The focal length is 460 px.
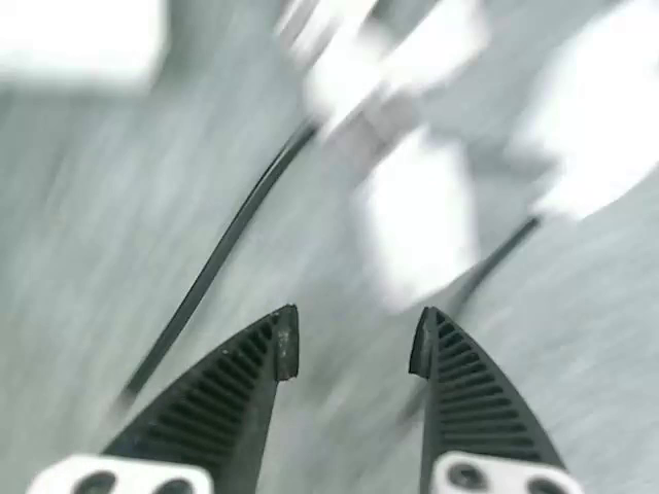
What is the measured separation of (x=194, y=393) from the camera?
9.2 cm

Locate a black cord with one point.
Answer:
(216,262)

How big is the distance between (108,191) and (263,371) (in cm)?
9.1

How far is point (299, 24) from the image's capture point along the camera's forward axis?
156 millimetres

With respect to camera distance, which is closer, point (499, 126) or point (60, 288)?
point (60, 288)

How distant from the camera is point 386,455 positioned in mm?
221

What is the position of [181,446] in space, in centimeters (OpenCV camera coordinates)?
(-2.7, 3.4, 8.1)

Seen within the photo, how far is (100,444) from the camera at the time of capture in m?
0.17

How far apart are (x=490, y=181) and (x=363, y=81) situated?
0.07 meters

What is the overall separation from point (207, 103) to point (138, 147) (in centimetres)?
2.7

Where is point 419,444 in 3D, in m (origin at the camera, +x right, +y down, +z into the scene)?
(0.038, 0.095, 0.225)

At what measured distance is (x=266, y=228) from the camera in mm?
173

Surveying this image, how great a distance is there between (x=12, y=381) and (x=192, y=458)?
0.12 m

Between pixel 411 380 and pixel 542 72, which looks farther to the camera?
pixel 411 380

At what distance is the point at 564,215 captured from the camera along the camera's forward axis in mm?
217

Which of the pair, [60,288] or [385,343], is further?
[385,343]

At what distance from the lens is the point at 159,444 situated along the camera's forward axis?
0.262 feet

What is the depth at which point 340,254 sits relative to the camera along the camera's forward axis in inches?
7.32
